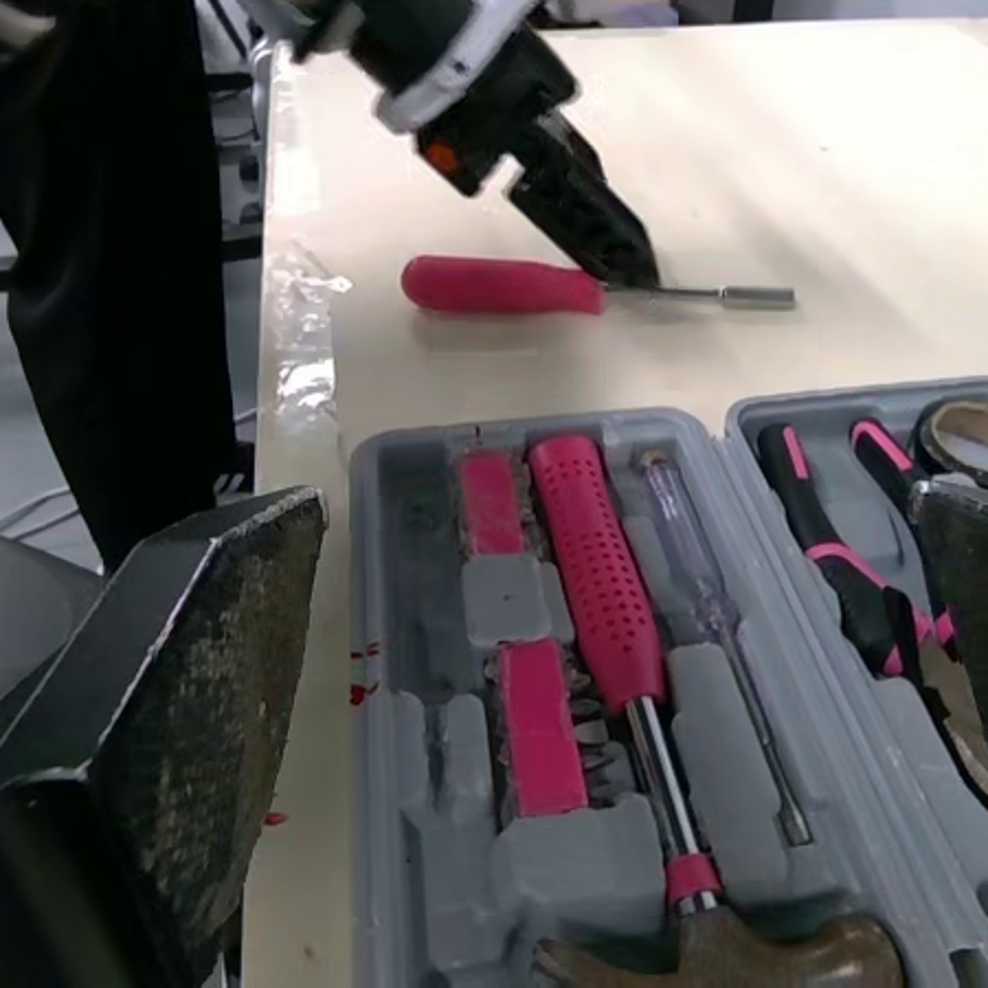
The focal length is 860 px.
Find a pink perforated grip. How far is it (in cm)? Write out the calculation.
Position in the image: (618, 637)
Opposite edges: (564, 582), (633, 561)
Size in pixels = sqrt((633 - 564)^2 + (582 - 561)^2) = 72 px
Actual size ≈ 2.1 cm
Depth = focal length * actual size / size in pixels = 860 * 2.1 / 72 = 25.1 cm
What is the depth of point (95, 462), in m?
0.85
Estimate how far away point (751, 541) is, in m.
0.25
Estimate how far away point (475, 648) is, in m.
0.23
